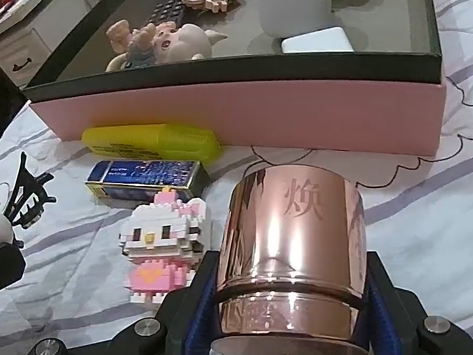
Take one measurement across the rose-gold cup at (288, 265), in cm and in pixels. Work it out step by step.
Physical size ≈ 4.2 cm
Edges: (218, 265), (365, 265)
Apparent size = 365 - 218 = 147 px
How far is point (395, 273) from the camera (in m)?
0.134
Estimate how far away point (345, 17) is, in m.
0.242
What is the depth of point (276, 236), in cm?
9.3
